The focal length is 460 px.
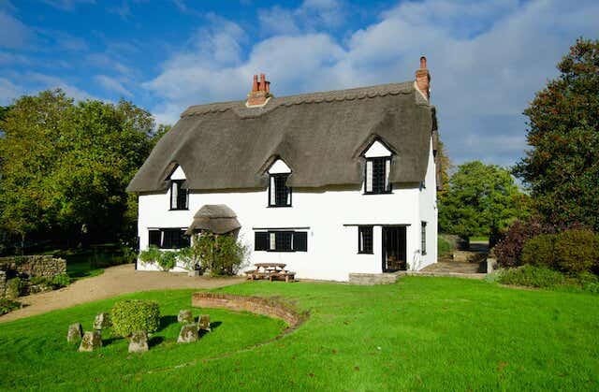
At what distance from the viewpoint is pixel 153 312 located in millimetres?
11945

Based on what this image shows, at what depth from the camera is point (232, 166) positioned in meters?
25.6

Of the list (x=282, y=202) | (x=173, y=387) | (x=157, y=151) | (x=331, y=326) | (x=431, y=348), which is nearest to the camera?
(x=173, y=387)

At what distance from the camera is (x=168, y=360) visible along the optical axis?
939cm

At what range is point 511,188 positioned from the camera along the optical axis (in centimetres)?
3659

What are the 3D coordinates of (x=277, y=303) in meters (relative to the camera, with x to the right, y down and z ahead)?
(-0.65, 3.18, 13.59)

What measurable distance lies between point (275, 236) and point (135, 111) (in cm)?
2530

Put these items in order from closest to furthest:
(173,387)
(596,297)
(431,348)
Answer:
(173,387) → (431,348) → (596,297)

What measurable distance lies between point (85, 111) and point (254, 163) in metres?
15.8

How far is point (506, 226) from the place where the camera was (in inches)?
1391

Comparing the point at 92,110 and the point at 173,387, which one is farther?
the point at 92,110

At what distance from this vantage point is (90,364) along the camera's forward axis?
9711 mm

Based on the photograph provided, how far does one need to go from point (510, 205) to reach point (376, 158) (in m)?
18.0

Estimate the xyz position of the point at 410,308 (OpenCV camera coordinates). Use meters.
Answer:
(2.77, 2.81, 11.50)

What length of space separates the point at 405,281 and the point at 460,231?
66.7 ft

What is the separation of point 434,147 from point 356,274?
11.8 m

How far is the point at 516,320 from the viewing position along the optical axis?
1031 centimetres

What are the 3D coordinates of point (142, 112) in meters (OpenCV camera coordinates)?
(-14.65, -7.78, 42.97)

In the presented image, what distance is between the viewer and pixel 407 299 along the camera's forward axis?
12844 mm

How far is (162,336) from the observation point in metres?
12.0

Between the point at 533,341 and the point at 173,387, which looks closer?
the point at 173,387

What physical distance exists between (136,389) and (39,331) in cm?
764

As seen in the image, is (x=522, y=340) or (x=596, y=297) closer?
(x=522, y=340)
